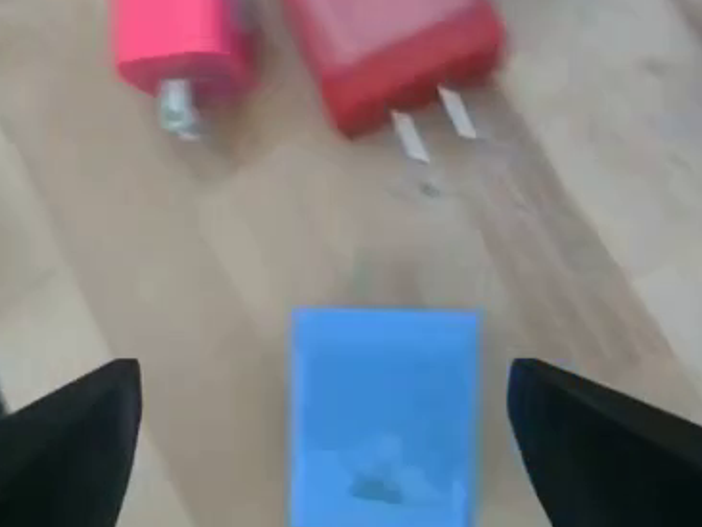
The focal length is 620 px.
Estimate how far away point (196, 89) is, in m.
0.18
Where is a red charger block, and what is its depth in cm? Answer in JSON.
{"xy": [386, 2], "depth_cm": 14.5}
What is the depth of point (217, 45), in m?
0.15
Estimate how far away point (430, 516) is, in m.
0.14
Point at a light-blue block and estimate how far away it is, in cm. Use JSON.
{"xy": [382, 361], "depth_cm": 14.3}
